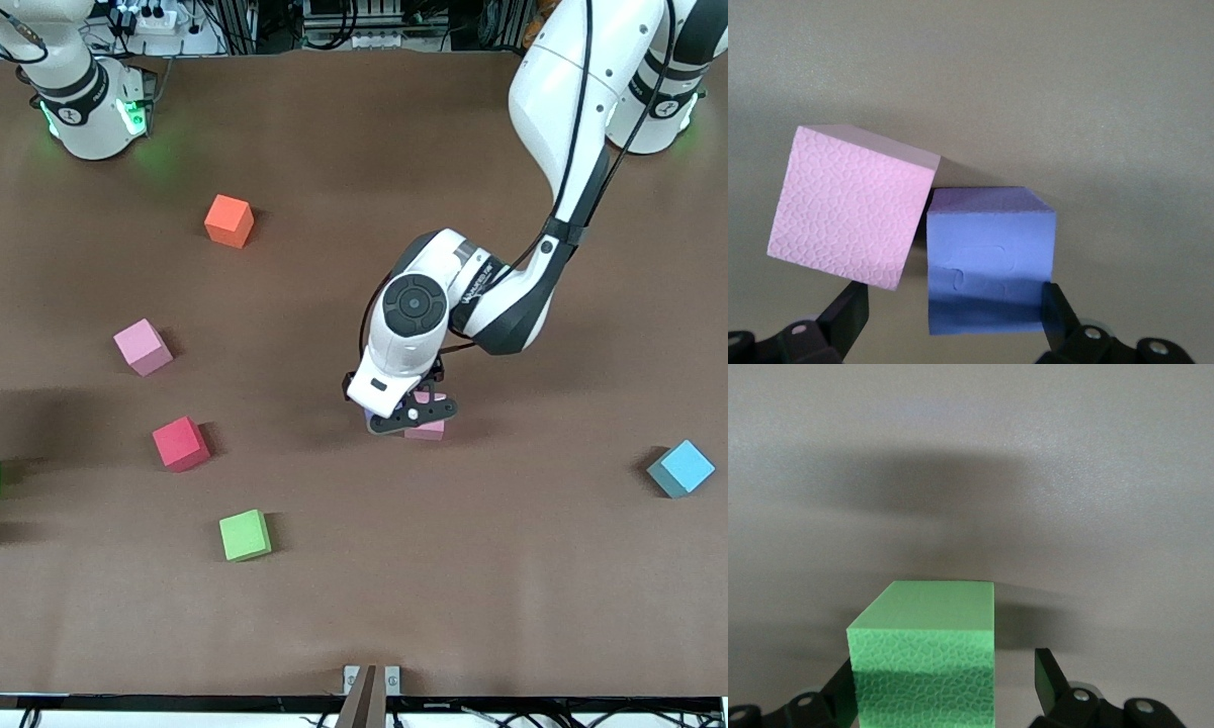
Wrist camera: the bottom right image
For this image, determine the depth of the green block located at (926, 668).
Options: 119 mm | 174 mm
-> 119 mm
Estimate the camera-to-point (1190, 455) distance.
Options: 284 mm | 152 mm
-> 152 mm
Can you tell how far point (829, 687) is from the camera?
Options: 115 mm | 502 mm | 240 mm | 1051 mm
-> 115 mm
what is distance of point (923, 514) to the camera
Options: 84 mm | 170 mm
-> 170 mm
